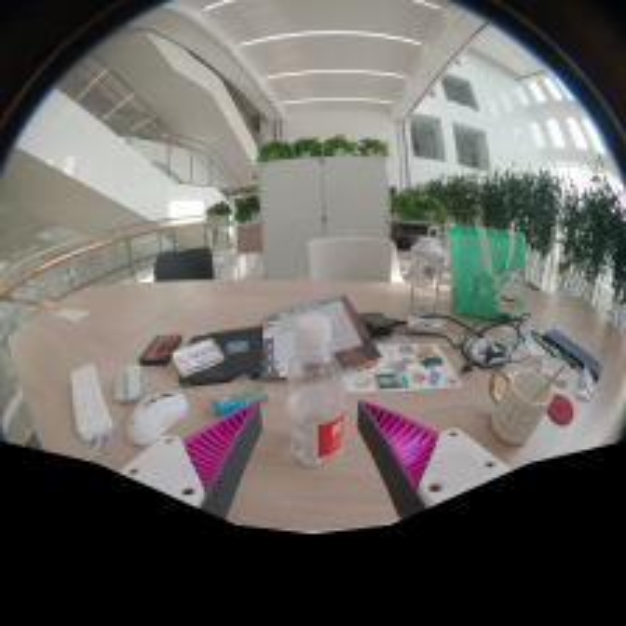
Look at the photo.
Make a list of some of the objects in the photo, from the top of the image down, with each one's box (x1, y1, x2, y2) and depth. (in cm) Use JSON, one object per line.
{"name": "green tote bag", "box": [447, 226, 525, 319], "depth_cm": 51.3}
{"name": "clear water bottle", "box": [408, 226, 444, 330], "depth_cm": 52.3}
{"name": "spiral notebook", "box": [260, 293, 380, 380], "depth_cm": 44.7}
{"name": "clear water bottle", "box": [288, 310, 347, 467], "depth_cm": 19.9}
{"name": "black cable", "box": [411, 313, 553, 372], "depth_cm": 48.5}
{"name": "sticker sheet", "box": [344, 344, 461, 394], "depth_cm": 41.6}
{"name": "white computer mouse", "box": [115, 363, 145, 402], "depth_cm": 32.0}
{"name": "white computer mouse", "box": [129, 391, 187, 447], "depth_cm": 26.0}

